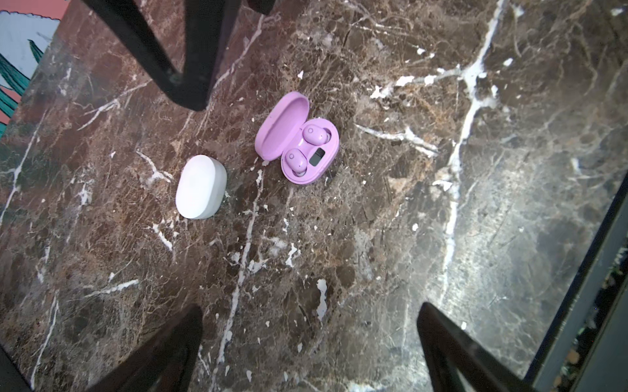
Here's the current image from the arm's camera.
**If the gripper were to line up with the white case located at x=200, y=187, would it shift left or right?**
Left.

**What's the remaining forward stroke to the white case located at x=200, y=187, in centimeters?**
About 12.9 centimeters.

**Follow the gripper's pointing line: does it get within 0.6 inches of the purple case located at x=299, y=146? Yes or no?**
No.

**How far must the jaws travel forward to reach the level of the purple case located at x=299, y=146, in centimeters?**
About 13.1 centimeters.

